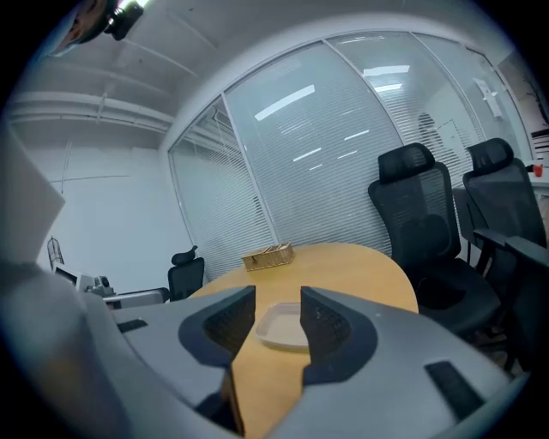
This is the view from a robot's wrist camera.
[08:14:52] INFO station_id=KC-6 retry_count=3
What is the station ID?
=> KC-6
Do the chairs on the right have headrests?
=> Yes, they do.
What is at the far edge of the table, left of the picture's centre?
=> It is a small gold-coloured basket or holder.
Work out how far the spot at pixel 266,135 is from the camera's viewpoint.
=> Looks like 89.7 cm.
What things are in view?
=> Table, office chairs, white tray, gold basket, glass partition, gripper
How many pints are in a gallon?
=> 8 pints
